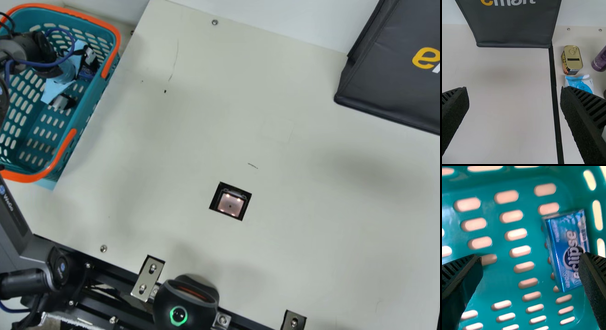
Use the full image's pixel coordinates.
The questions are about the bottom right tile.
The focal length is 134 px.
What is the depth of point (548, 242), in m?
0.13
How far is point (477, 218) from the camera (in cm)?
12.4
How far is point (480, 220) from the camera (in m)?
0.13
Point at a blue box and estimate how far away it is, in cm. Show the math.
Location: (567, 246)
Opposite edges: (549, 254), (589, 248)
Apparent span = √((589 − 549)² + (254 − 248)²) = 40 px
Real span ≈ 3.9 cm
Depth = focal length × real span ÷ apparent span = 134 × 3.9 ÷ 40 = 13.1 cm
